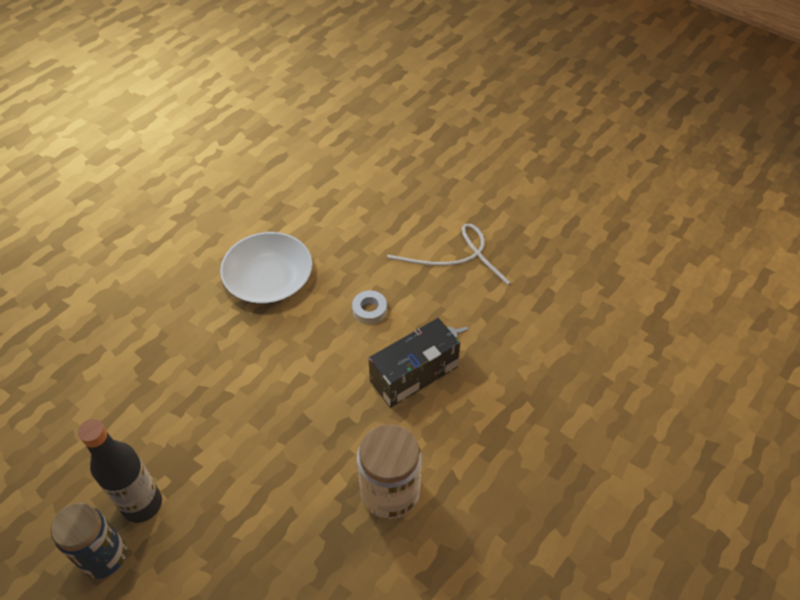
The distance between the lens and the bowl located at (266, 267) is 138.4 centimeters.
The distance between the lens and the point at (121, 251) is 141.2 centimeters.
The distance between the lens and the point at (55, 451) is 117.4 centimeters.
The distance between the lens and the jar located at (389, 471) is 100.8 centimeters.
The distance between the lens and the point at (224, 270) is 134.9 centimeters.
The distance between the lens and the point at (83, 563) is 100.3 centimeters.
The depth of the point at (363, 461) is 101.7 centimeters.
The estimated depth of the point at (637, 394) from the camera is 123.2 centimeters.
